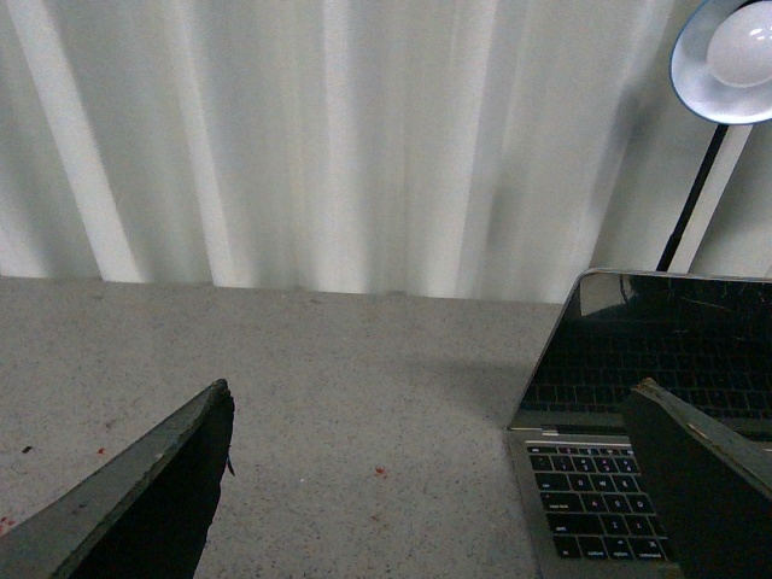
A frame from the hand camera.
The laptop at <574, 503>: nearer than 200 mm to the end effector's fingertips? No
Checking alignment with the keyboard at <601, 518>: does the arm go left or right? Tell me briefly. Easy: right.
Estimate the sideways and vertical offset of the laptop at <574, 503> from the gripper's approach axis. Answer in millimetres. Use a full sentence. The gripper should go 142 mm to the right and 264 mm down.
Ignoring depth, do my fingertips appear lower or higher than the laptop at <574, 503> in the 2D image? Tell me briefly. The fingertips are higher in the 2D image.
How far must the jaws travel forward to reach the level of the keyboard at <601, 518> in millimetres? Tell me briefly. About 158 mm, forward only.
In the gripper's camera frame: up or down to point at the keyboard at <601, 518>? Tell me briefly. Go down to aim at the keyboard at <601, 518>.
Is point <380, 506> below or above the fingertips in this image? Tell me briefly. Point <380, 506> appears below the fingertips in the image.
